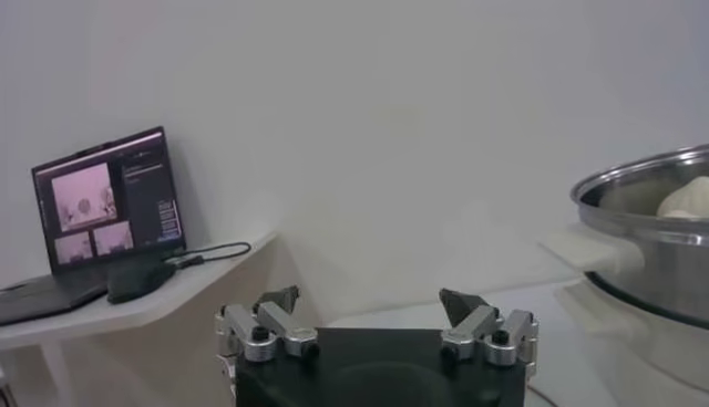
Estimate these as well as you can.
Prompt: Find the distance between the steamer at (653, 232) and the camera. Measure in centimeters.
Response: Roughly 24.9 cm from the viewpoint.

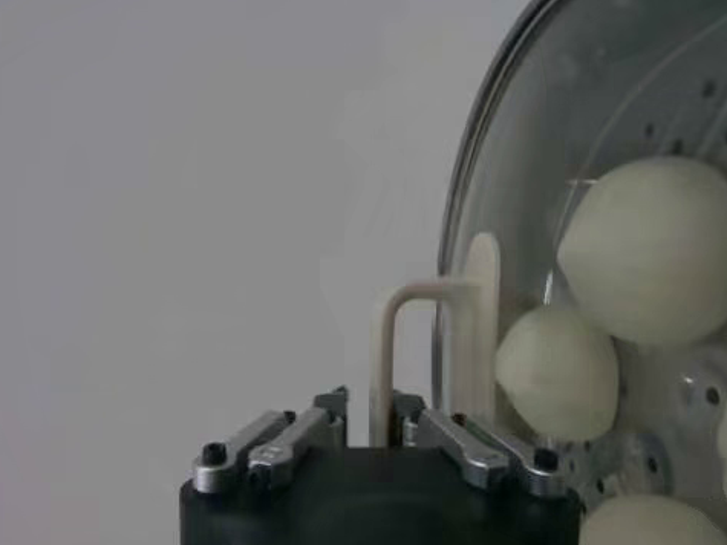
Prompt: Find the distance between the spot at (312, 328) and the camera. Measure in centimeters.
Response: Roughly 51.9 cm from the viewpoint.

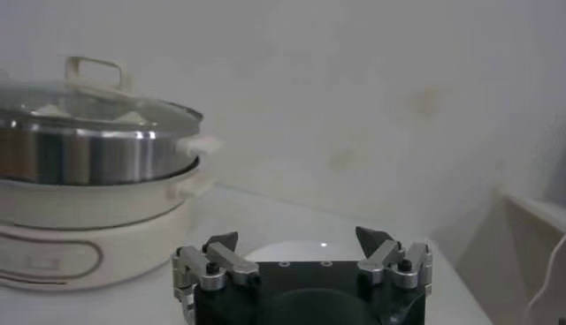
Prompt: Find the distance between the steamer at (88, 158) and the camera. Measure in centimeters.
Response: Roughly 31.1 cm from the viewpoint.

